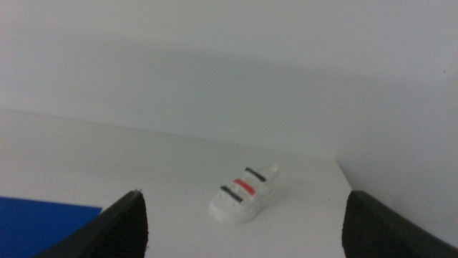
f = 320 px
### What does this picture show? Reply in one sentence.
A small white object with red and dark stripes lies on a pale surface in front of a plain wall, with dark gripper fingers at the bottom edge and a blue patch at the left.

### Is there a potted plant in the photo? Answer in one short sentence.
No, there is no potted plant.

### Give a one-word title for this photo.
Stripes

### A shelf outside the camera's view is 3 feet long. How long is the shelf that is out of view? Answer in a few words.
3 feet

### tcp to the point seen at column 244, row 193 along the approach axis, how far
28.1 cm

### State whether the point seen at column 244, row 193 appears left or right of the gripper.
right

